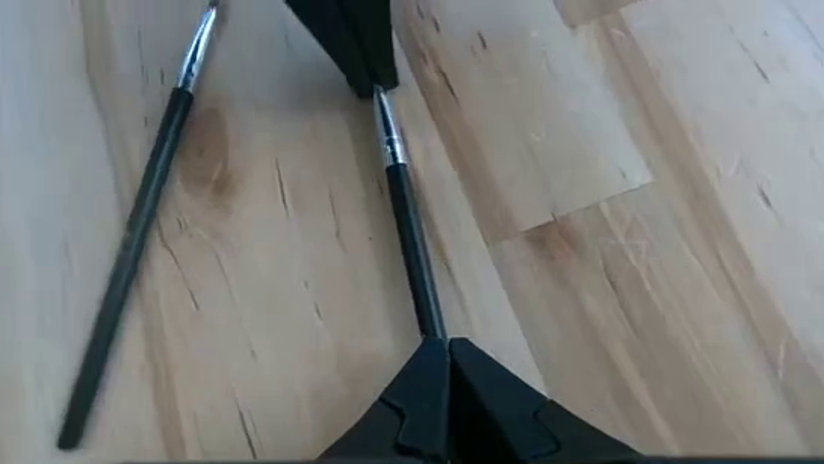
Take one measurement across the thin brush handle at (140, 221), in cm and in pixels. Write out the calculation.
Physical span ≈ 10.6 cm
Edge pixels: (65, 450), (184, 89)
Span in pixels = sqrt((184 - 65)^2 + (450 - 89)^2) = 380 px
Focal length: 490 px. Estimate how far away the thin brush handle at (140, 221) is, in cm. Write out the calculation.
Depth = focal length * physical span / span in pixels = 490 * 10.6 / 380 = 13.7 cm
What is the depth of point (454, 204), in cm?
12.6
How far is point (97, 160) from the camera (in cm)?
15.1
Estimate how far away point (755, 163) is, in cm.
11.5
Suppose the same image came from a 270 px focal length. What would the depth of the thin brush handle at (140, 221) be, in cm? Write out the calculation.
Depth = focal length * physical span / span in pixels = 270 * 10.6 / 380 = 7.5 cm
